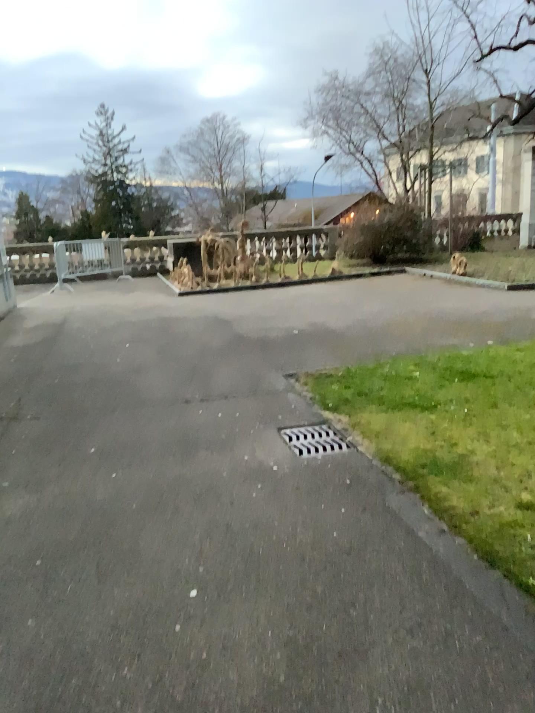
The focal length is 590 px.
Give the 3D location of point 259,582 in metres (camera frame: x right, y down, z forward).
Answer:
(-0.03, 0.97, 2.47)

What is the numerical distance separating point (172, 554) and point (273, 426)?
171 cm

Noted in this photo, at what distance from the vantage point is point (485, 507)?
293 centimetres

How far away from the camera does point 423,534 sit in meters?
2.76

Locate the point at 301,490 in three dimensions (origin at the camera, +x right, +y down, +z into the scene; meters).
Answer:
(0.19, 0.78, 3.29)

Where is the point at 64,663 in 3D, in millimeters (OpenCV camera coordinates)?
(-708, 1101, 2076)

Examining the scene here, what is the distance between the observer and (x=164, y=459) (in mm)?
3783

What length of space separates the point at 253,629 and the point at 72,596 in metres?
0.79

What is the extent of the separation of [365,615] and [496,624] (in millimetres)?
471

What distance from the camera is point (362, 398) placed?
4.76 m

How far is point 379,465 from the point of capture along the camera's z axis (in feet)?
11.7

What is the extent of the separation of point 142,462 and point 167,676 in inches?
73.2

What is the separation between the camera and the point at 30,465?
3.76 m

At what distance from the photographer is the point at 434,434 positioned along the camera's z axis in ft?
12.7

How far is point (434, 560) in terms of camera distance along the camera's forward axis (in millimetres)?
2566

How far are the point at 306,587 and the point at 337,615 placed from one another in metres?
0.21

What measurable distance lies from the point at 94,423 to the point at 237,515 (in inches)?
72.3

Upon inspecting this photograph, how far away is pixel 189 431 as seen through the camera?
4.26 meters
